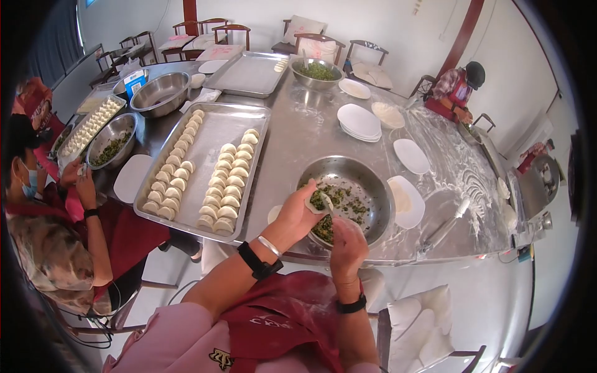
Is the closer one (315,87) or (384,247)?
(384,247)

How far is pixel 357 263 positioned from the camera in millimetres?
308

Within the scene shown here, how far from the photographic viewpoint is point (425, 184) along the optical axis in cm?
65.4

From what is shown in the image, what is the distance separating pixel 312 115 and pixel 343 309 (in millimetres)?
696

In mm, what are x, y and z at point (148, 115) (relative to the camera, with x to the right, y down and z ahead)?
(-659, -287, 646)

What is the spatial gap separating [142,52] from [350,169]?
3211mm

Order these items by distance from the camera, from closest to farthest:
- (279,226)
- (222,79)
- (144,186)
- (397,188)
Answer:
(279,226) < (144,186) < (397,188) < (222,79)

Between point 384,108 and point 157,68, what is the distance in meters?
1.373

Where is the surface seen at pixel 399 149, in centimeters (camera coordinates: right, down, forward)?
(45.3, -12.4, 71.5)

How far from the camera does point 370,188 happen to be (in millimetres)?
545

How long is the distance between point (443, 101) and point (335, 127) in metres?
1.198

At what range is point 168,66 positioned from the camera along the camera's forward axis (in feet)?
2.973

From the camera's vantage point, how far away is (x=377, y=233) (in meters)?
0.447

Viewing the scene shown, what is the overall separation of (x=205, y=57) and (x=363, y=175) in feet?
5.270

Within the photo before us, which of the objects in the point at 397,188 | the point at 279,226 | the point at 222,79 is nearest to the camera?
the point at 279,226

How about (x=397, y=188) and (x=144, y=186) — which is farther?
(x=397, y=188)

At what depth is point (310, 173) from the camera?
21.20 inches

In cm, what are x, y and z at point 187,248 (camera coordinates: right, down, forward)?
(-56.0, 36.9, 85.5)

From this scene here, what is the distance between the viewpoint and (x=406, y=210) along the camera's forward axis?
1.839 feet

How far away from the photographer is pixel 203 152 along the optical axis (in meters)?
0.581

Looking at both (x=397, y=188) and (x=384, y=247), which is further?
(x=397, y=188)

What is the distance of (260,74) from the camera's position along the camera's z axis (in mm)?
908

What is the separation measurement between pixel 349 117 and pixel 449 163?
0.658 meters
